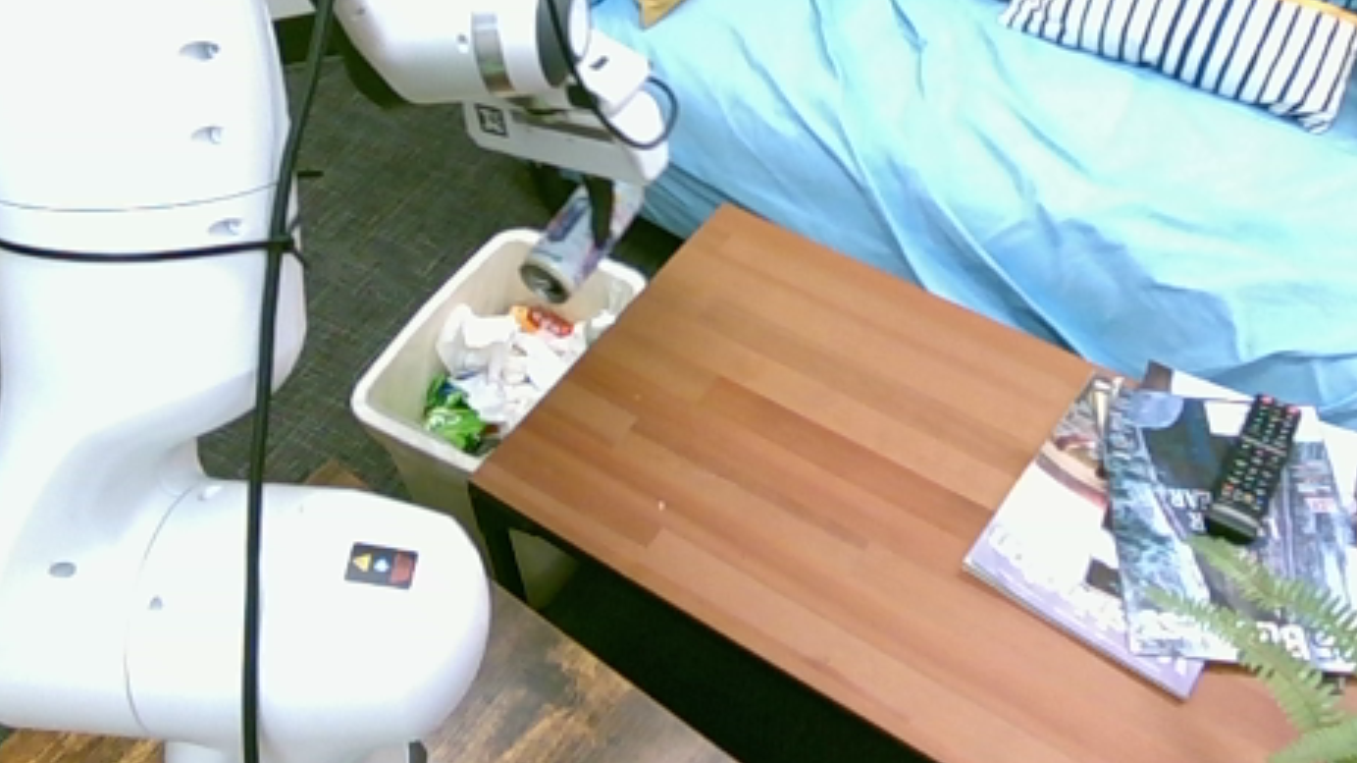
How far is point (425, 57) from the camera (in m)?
0.855
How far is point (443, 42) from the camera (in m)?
0.852
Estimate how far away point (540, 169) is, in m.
1.091
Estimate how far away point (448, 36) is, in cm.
85.1
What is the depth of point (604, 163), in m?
1.028
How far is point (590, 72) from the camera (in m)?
0.974
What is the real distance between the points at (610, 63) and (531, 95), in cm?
7.2
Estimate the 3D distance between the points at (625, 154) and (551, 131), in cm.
7.7
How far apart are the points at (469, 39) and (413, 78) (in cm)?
5.1
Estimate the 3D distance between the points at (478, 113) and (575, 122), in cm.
11.1
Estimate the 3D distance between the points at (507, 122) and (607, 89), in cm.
13.9
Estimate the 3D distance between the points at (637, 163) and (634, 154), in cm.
1.0
